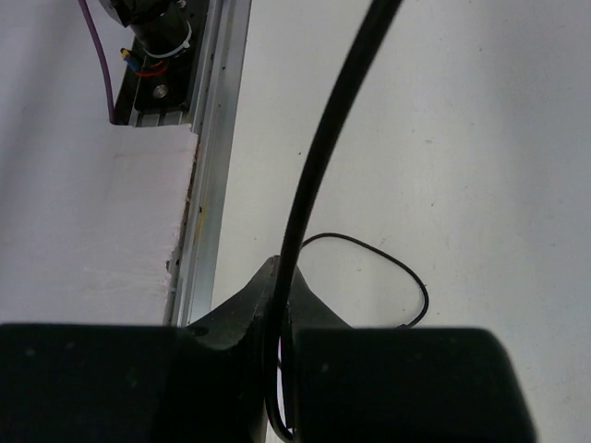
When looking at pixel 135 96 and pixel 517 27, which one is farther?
pixel 135 96

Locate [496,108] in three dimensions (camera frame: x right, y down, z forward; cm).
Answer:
(19.7, -11.6, 35.1)

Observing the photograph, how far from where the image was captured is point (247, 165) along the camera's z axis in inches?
15.01

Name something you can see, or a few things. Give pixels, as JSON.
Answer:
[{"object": "cable", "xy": [319, 157]}]

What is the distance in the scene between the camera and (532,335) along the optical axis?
27.5 centimetres

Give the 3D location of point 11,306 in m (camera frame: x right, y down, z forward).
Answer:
(-0.295, 0.083, 0.371)

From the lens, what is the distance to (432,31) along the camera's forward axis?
0.40 metres

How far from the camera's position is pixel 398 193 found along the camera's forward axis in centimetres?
33.8

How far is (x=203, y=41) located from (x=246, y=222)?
10.61 inches

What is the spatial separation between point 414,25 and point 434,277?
29.3 centimetres

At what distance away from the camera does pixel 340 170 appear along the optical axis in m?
0.36

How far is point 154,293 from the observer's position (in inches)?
13.55

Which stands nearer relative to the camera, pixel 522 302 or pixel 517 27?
pixel 522 302

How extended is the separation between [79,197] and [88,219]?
3.3 cm

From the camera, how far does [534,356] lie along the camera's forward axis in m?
0.27

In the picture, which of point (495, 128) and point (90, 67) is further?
point (90, 67)

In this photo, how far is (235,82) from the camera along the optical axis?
441 millimetres

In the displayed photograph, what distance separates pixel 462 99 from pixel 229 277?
291 mm
